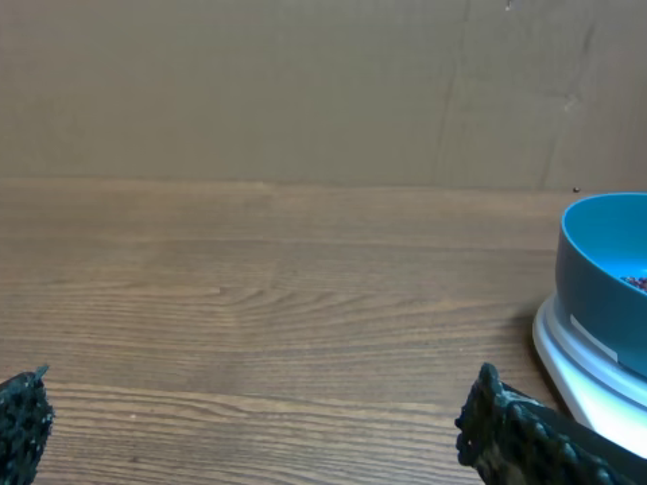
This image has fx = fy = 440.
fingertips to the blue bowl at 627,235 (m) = 0.37
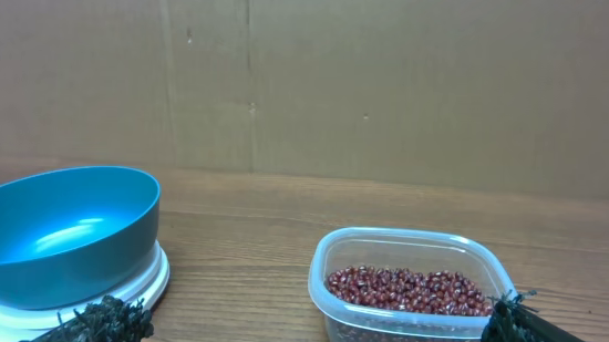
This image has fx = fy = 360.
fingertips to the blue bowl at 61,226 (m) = 0.39
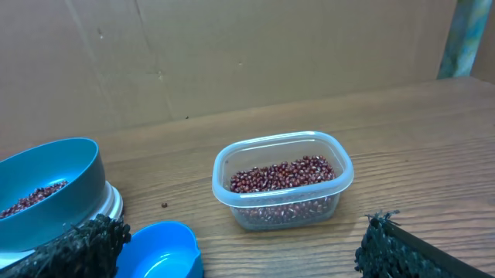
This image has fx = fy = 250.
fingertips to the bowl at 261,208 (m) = 0.18
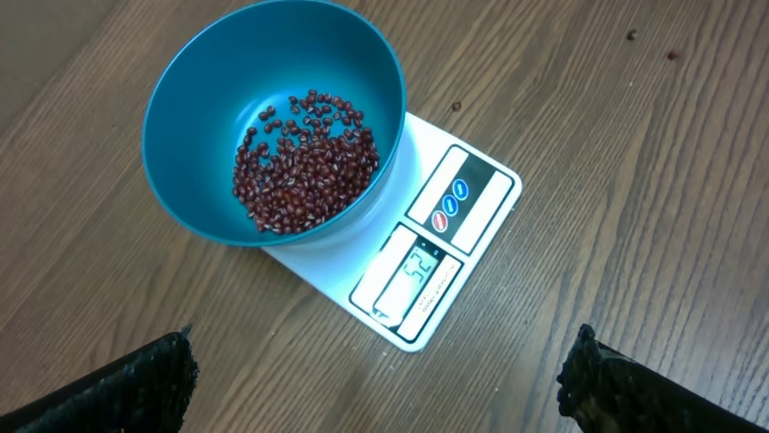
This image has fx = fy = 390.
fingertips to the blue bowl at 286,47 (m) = 0.26
